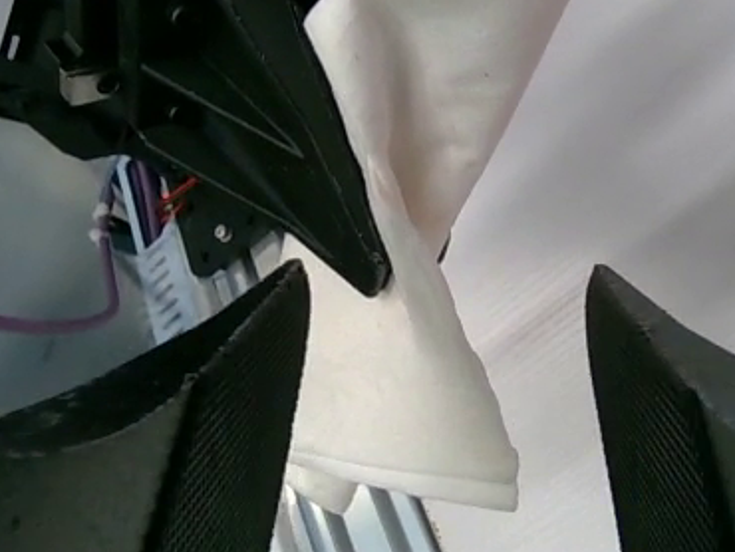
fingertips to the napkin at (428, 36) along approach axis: 1.0 inches
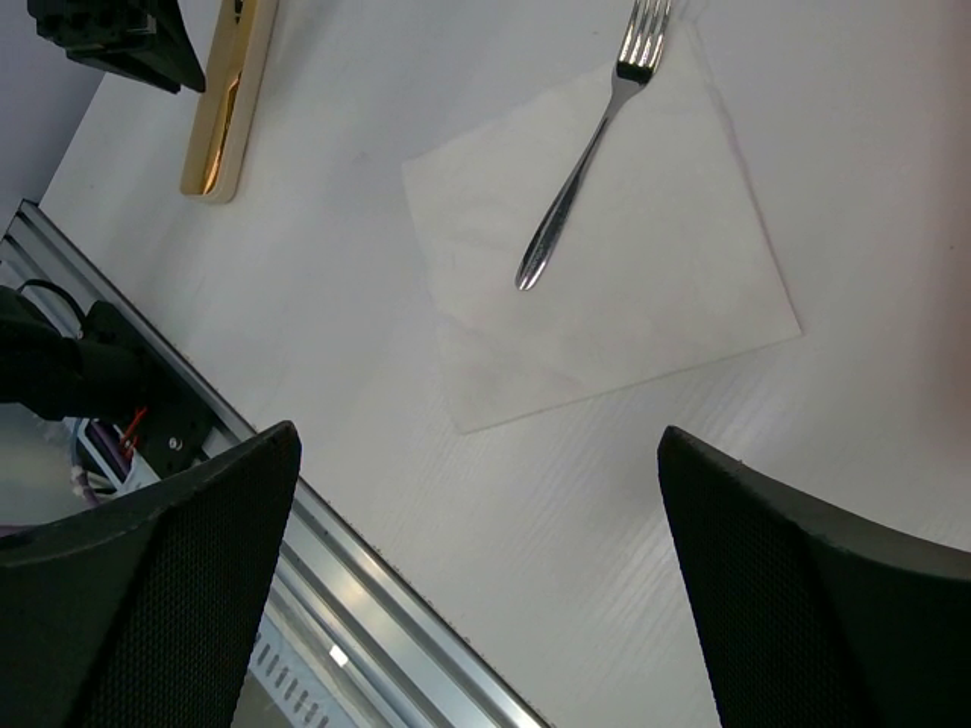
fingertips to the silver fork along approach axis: 11.4 inches
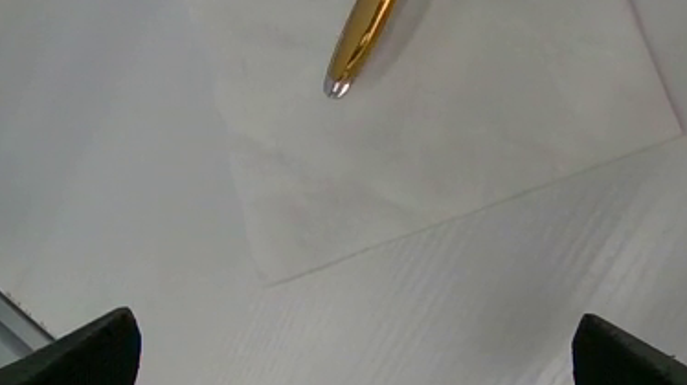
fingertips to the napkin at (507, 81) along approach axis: 6.7 inches
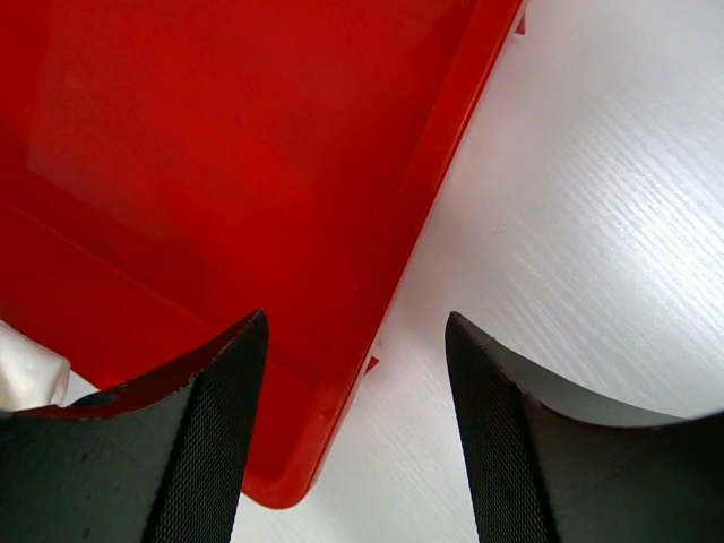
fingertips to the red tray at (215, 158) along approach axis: 5.6 inches
